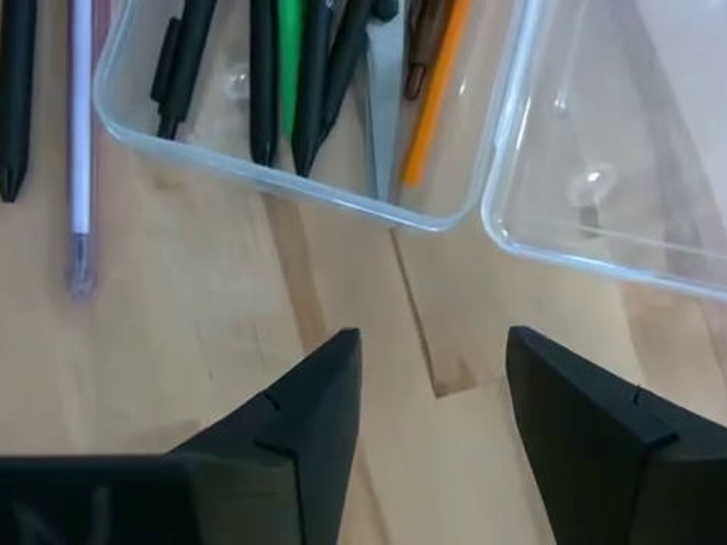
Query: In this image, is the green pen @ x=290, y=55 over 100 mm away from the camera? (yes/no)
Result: yes
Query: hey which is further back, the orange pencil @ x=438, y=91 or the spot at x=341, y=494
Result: the orange pencil @ x=438, y=91
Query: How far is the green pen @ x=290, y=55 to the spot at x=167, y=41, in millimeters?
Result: 45 mm
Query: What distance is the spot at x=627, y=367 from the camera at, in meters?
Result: 0.20 m
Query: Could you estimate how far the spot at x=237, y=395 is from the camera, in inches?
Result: 7 in
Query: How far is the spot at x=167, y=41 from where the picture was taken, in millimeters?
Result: 184 mm
